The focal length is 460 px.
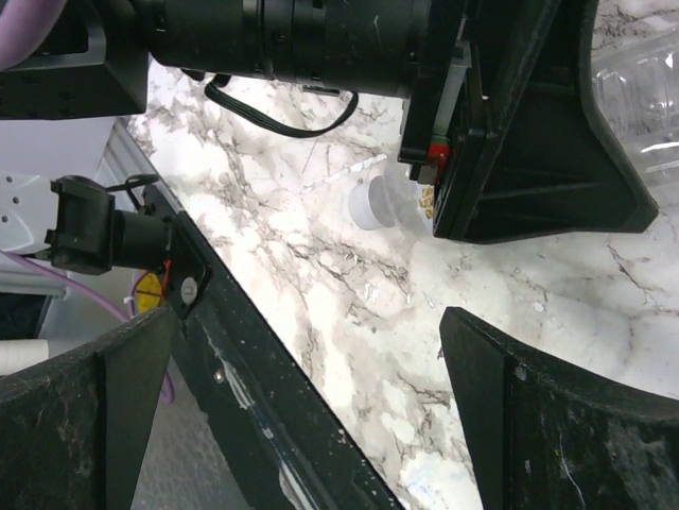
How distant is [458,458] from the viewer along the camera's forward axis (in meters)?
0.268

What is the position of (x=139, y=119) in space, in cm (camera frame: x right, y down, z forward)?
(-28.4, -19.2, 64.3)

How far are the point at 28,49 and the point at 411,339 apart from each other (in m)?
0.247

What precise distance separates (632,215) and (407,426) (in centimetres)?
18.3

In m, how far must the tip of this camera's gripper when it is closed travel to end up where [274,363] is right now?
0.254

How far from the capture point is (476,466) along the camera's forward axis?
0.388 ft

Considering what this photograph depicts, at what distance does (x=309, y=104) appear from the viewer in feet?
1.303

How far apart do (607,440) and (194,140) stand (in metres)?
0.530

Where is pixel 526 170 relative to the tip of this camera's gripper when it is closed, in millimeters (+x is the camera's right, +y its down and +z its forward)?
(78, -49, 16)

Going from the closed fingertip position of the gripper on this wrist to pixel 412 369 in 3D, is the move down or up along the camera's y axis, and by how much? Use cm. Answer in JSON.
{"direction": "down", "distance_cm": 5.4}

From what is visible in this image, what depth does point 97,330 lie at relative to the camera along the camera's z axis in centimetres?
65.1

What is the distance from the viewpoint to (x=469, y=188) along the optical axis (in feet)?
0.513

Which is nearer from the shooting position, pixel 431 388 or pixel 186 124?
pixel 431 388

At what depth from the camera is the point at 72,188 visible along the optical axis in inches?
16.68

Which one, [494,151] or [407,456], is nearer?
[494,151]

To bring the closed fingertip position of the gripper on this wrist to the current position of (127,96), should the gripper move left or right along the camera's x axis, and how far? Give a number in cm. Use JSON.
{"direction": "left", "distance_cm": 7.0}

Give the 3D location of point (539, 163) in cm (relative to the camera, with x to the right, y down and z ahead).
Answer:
(7.0, -3.2, 16.3)

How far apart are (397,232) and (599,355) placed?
0.466 ft

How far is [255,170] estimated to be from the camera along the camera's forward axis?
0.439m

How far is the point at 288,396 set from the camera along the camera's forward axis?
372 millimetres

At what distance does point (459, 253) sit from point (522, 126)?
0.140m

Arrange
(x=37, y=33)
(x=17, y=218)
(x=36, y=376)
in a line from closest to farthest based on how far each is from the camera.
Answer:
(x=36, y=376), (x=37, y=33), (x=17, y=218)

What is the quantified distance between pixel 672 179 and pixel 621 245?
3.7 cm

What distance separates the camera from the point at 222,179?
0.477 meters

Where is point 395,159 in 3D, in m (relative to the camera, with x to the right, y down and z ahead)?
(0.039, -0.067, 0.328)

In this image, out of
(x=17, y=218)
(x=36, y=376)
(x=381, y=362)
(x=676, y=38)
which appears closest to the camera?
(x=36, y=376)
